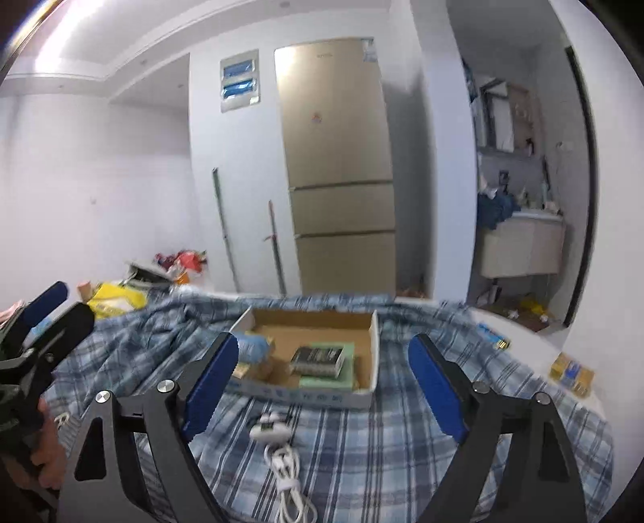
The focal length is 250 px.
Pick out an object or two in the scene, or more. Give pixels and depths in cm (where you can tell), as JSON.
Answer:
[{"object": "shallow cardboard box", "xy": [373, 346]}, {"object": "green flat pack", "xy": [346, 376], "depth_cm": 29.9}, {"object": "blue plaid cloth", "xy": [362, 451], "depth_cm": 21.8}, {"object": "light blue soft pack", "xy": [252, 349], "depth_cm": 30.9}, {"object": "dark pack", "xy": [318, 358], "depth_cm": 30.6}]

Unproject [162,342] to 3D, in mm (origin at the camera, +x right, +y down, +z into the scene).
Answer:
(-300, 139, 384)

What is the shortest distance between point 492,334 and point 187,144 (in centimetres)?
395.3

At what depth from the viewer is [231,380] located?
298 mm

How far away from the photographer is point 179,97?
2274 millimetres

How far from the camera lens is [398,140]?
1.469 meters

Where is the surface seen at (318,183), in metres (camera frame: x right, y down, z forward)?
(-0.013, -0.422, 1.175)

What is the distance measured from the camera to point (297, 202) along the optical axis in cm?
122.4

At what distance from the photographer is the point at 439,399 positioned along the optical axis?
0.079m

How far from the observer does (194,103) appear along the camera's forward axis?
4.927ft

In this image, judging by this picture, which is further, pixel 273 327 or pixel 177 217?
pixel 177 217

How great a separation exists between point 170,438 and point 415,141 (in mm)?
1776

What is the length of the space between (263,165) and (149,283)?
130.3cm

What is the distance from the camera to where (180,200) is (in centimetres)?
299.1

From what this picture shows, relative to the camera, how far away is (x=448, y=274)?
1324 mm

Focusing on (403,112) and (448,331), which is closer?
(448,331)

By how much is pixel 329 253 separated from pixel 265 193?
77.8 centimetres

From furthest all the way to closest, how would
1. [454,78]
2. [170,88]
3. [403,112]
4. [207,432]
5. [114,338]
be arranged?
[170,88] > [403,112] > [454,78] > [114,338] > [207,432]
